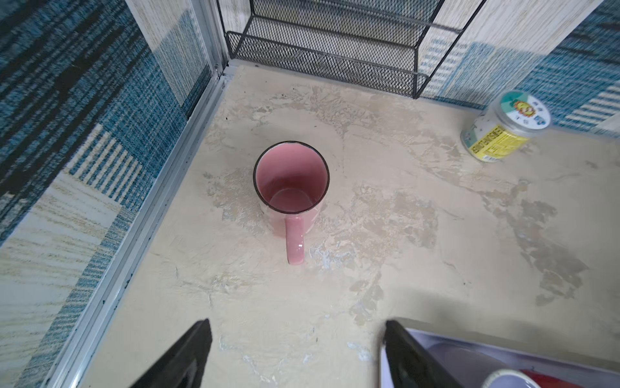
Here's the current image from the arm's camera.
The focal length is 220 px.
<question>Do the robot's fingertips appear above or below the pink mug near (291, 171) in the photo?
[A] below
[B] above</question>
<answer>A</answer>
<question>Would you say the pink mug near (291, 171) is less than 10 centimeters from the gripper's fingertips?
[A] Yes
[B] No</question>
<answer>B</answer>
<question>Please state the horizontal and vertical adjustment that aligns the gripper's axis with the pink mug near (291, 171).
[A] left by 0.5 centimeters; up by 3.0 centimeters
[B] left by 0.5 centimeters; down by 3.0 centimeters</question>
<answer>B</answer>
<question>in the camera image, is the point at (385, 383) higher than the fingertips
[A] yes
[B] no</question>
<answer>B</answer>
